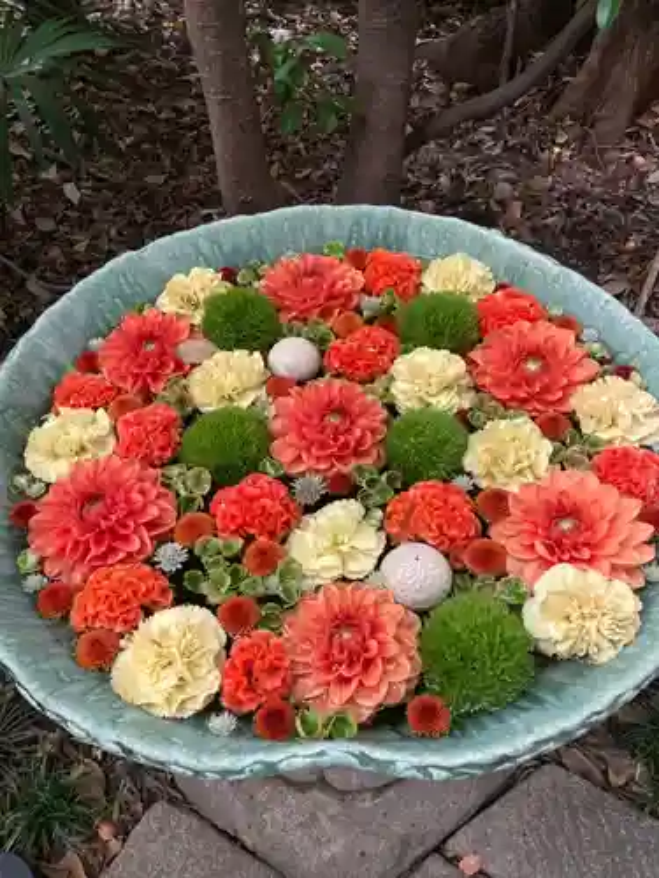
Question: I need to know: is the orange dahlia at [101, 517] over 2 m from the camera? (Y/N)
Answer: N.

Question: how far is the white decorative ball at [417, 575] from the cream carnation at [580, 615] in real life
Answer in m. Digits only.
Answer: 0.104

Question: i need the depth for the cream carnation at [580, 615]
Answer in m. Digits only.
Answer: 1.028

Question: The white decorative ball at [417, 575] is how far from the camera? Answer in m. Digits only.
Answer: 1.048

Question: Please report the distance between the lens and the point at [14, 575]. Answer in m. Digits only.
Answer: 1.093

